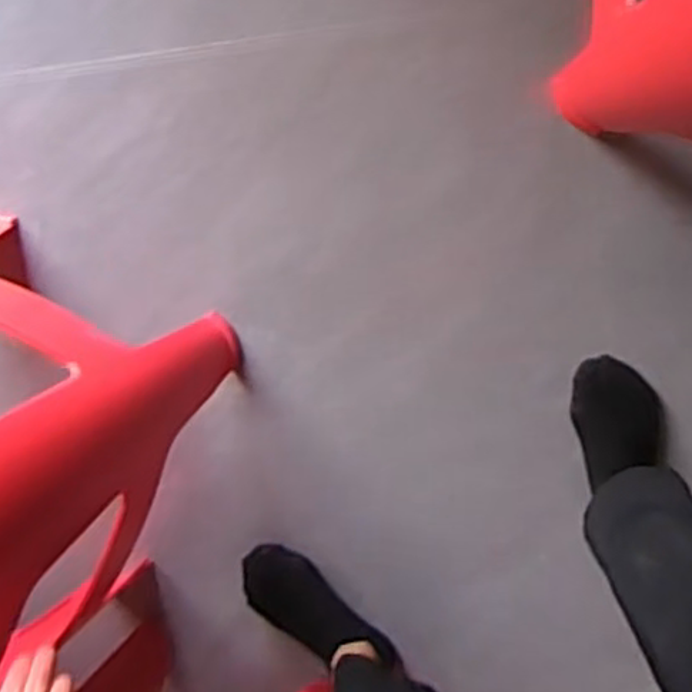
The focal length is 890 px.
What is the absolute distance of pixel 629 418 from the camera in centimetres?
102.5

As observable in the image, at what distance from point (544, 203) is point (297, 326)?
12.50 inches

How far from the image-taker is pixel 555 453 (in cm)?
104.5

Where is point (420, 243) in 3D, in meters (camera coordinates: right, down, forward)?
(0.087, -0.124, 1.030)

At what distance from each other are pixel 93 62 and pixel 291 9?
239mm

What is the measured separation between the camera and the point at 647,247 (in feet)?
3.215

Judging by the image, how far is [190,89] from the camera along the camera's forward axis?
97.9 centimetres

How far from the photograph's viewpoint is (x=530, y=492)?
1064 millimetres

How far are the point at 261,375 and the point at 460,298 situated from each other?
24.8 cm

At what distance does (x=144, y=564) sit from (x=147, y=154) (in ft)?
1.609

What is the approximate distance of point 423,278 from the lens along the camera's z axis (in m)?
1.042

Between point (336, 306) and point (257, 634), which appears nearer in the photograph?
point (336, 306)

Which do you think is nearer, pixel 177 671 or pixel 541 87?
pixel 541 87

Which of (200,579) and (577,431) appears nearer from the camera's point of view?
(577,431)

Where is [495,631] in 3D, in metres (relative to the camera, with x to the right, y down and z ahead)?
(0.172, 0.312, 1.106)

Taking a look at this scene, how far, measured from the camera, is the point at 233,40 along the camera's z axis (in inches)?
37.75

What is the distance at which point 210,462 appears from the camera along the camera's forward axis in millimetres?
1095

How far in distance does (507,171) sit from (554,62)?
0.134 m

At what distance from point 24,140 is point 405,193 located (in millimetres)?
454

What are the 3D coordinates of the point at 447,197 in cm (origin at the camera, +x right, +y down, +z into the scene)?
(11.7, -17.4, 100.9)

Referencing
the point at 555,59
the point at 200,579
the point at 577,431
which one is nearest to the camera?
the point at 555,59

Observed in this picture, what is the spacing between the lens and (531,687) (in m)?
1.093

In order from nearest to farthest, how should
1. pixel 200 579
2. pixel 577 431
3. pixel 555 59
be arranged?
pixel 555 59 → pixel 577 431 → pixel 200 579
